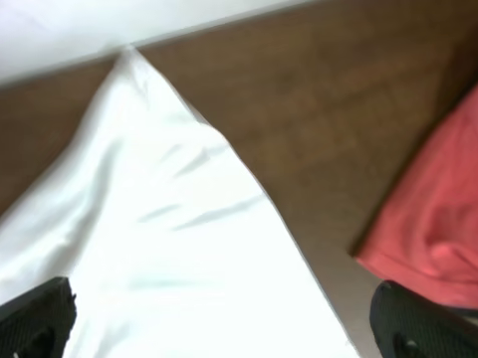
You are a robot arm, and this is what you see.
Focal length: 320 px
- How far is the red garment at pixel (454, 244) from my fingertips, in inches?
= 10.1
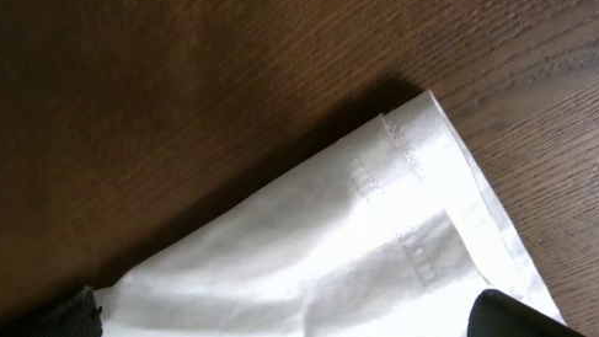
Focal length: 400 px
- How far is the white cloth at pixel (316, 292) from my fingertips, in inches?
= 3.0
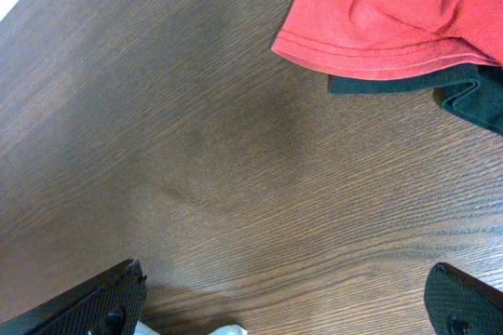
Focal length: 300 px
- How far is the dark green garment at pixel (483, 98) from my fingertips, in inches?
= 6.8
